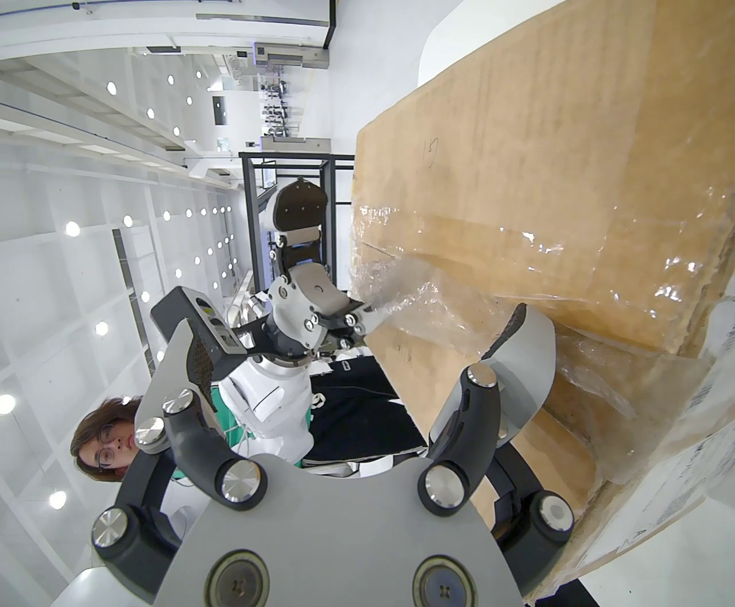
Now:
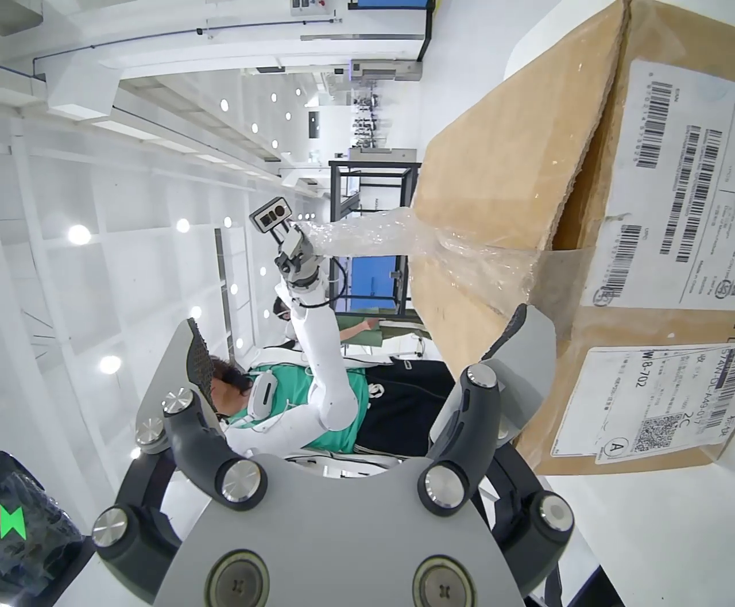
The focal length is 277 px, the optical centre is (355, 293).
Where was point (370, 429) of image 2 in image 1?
[317, 440]
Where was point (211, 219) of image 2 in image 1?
[107, 219]
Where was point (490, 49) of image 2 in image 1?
[400, 38]
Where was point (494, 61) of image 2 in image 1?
[404, 51]
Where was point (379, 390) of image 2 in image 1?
[320, 399]
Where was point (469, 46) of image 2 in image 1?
[380, 34]
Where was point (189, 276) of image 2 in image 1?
[84, 290]
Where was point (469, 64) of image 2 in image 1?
[381, 52]
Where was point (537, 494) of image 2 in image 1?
on the gripper
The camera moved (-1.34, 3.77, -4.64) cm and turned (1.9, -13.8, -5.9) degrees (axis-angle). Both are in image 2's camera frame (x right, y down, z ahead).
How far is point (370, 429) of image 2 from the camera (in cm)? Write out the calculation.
In image 1: (317, 440)
Lens distortion: small
With the camera's turn undone = (317, 440) rotated by (-1.9, 13.8, 5.9) degrees = (368, 449)
Parallax in y = 449 - 429 = 20 px
Pixels from centre = 449 - 293 = 156 px
Depth = (focal length * move down - pixels from centre * move ahead) / parallax = (277 * 3.77 - 156 * (-4.64)) / 20 = (1044.29 - (-723.84)) / 20 = 1768.13 / 20 = 88.4 cm
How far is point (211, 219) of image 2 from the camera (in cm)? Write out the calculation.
In image 1: (107, 219)
Lens distortion: too large to triangulate
Depth: about 471.2 cm
